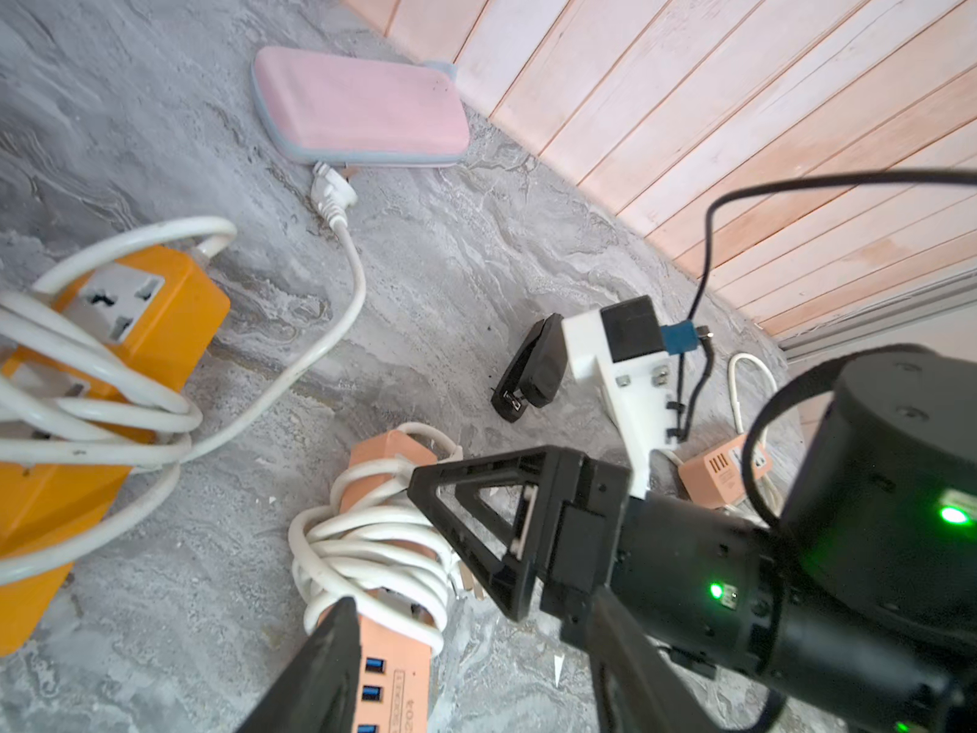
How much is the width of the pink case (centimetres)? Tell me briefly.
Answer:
Somewhere near 7.6 centimetres.
